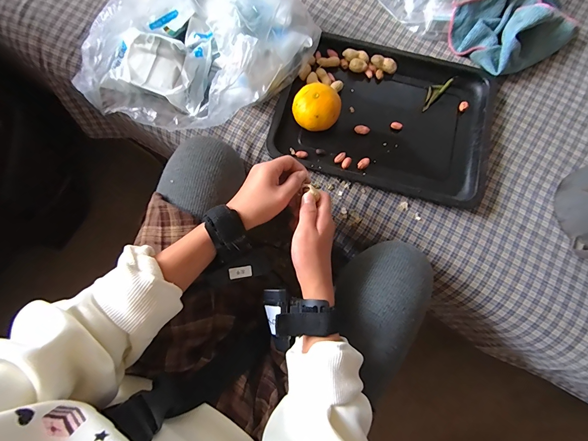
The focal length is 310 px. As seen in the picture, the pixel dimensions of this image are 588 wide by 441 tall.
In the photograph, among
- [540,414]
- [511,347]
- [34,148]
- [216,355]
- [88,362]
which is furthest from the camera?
[540,414]

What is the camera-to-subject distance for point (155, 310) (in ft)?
0.943

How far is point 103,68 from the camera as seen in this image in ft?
1.381

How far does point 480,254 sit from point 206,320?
0.361m

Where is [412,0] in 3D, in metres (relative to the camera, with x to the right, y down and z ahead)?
(0.192, -0.357, 0.501)

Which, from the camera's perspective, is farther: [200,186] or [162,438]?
[200,186]

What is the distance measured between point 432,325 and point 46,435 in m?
0.789

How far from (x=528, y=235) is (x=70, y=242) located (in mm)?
949

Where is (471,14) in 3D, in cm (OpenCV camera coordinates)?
(26.6, -30.9, 46.3)

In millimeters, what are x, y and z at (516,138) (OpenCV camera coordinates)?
(330, -121, 458)

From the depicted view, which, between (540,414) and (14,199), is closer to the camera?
(14,199)

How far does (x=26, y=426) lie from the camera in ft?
0.599

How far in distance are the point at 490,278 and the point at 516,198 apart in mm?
124

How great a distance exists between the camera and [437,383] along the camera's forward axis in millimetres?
759

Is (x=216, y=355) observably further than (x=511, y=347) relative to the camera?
No

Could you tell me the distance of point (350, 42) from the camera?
48.5 centimetres

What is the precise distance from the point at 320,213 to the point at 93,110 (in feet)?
1.624

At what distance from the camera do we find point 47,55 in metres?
0.468

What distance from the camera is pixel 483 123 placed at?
0.450 metres

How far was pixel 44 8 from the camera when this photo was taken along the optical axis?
47.3 centimetres

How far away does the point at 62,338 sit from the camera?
0.750 feet

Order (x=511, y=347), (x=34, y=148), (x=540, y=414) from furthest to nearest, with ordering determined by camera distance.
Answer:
(x=540, y=414) → (x=34, y=148) → (x=511, y=347)

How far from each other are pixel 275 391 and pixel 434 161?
14.44 inches
